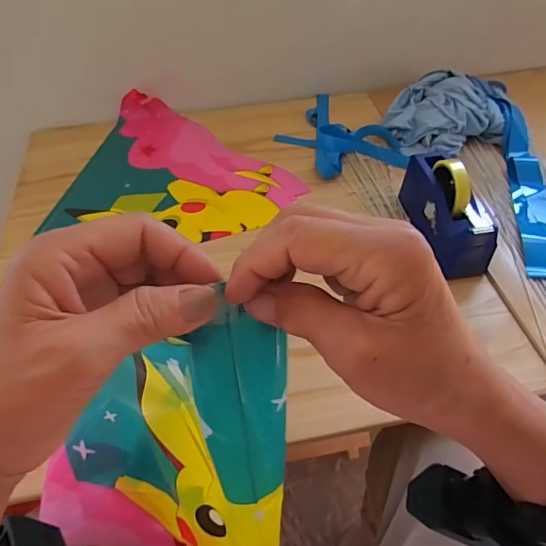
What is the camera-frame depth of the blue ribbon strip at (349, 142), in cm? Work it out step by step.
Opposite edges: (316, 95), (407, 166)
Actual size parallel to the image plane ≈ 23.9 cm
Size in the image = sqrt((407 - 316)^2 + (166 - 95)^2) = 115 px
Focal length ≈ 430 px
Depth = focal length * actual size / size in the image = 430 * 23.9 / 115 = 89.4 cm
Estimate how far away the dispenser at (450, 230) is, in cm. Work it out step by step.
Opposite edges: (416, 155), (480, 274)
Actual size parallel to the image plane ≈ 21.6 cm
Size in the image = sqrt((480 - 416)^2 + (274 - 155)^2) = 135 px
Depth = focal length * actual size / size in the image = 430 * 21.6 / 135 = 68.8 cm
